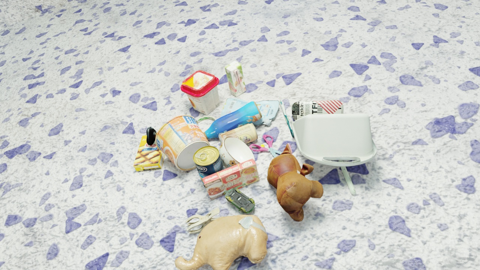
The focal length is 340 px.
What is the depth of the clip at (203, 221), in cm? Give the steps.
Edge pixels: (185, 222), (219, 211)
True size across the line of sight ~ 9.4 cm
Size in pixels = sqrt((219 - 185)**2 + (222 - 211)**2) = 36 px
Depth = focal length * true size / size in pixels = 340 * 9.4 / 36 = 88.8 cm
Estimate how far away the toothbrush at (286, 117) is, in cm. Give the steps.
Edge pixels: (279, 100), (294, 137)
True size across the line of sight ~ 13.3 cm
Size in pixels = sqrt((294 - 279)**2 + (137 - 100)**2) = 40 px
Depth = focal length * true size / size in pixels = 340 * 13.3 / 40 = 113.0 cm
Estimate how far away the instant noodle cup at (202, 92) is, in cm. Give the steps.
Edge pixels: (203, 70), (203, 114)
True size across the line of sight ~ 15.6 cm
Size in pixels = 114 - 70 = 44 px
Depth = focal length * true size / size in pixels = 340 * 15.6 / 44 = 120.5 cm
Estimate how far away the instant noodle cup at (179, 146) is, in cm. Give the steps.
Edge pixels: (159, 130), (195, 168)
True size across the line of sight ~ 16.2 cm
Size in pixels = sqrt((195 - 159)**2 + (168 - 130)**2) = 52 px
Depth = focal length * true size / size in pixels = 340 * 16.2 / 52 = 105.9 cm
